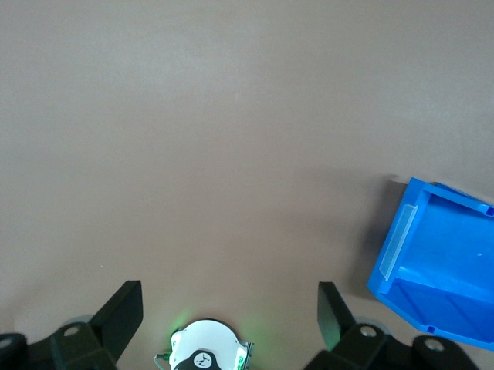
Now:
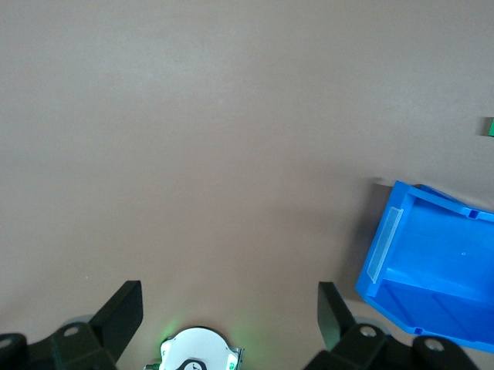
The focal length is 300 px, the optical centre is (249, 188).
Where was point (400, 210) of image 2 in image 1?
[415, 207]
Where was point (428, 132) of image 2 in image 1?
[445, 130]
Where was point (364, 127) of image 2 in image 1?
[380, 123]
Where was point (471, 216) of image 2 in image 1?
[488, 213]
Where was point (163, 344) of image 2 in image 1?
[173, 335]
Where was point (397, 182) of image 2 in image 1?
[412, 179]
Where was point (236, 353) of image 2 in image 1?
[245, 347]
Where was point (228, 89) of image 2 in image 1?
[244, 83]
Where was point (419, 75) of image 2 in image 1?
[437, 71]
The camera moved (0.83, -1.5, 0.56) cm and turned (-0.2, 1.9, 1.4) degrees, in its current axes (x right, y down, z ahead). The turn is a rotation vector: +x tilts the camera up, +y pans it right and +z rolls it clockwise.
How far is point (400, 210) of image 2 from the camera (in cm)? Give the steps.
In image 1: (415, 207)
Lens distortion: small
Without the rotation = (415, 207) rotated by (0.2, -1.9, -1.4) degrees = (403, 202)
Shift in y = 202 - 210 = -8 px, too small to triangulate
Estimated depth ~ 54.7 cm
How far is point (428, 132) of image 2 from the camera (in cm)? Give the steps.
In image 1: (445, 130)
Lens distortion: small
Without the rotation = (445, 130) rotated by (0.2, -1.9, -1.4) degrees = (430, 126)
Shift in y = 126 - 132 = -6 px, too small to triangulate
Estimated depth ~ 57.3 cm
